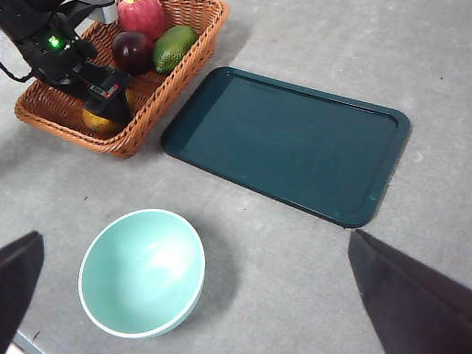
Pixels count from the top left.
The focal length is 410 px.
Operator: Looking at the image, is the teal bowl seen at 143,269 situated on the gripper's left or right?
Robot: left
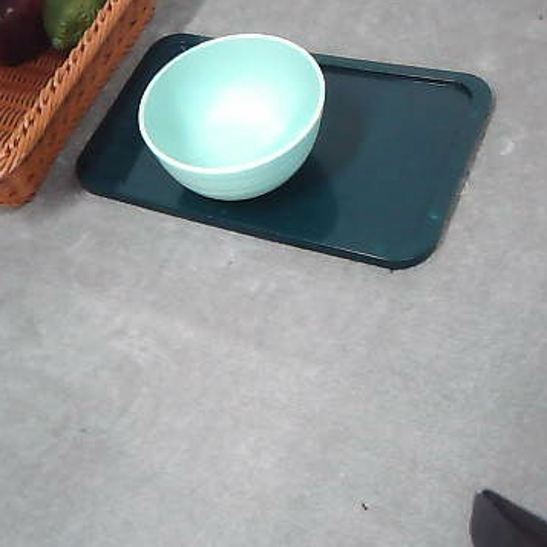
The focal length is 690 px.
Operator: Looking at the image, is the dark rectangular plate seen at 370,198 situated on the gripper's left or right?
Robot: right
